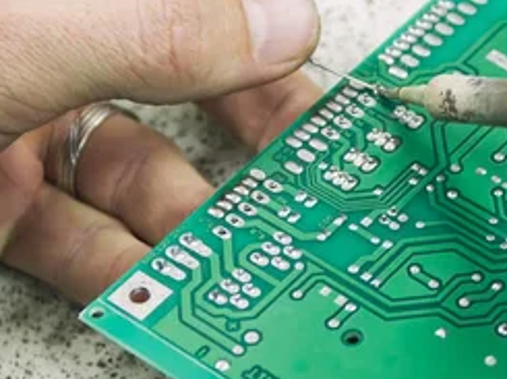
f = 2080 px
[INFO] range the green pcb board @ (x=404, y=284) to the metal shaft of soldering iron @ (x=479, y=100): 3.9 centimetres
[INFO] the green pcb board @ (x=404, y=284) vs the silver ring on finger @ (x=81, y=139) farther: the silver ring on finger
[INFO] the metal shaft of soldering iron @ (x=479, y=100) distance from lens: 36.3 centimetres
